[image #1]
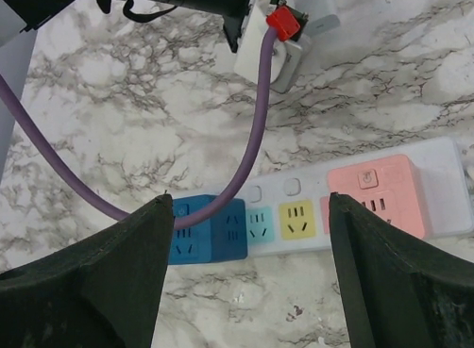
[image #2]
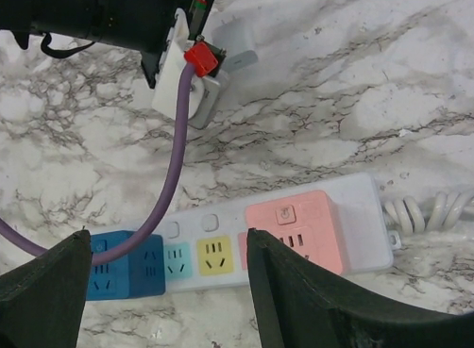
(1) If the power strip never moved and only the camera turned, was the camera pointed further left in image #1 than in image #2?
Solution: yes
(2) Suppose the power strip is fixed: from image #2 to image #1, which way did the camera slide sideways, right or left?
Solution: left
